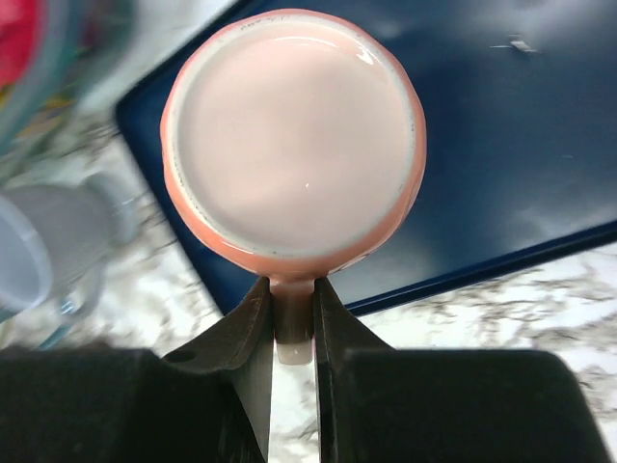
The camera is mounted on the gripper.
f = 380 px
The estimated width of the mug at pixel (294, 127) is 7 cm.
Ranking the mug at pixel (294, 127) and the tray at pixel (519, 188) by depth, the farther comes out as the tray.
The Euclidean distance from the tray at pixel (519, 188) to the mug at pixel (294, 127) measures 17 cm.
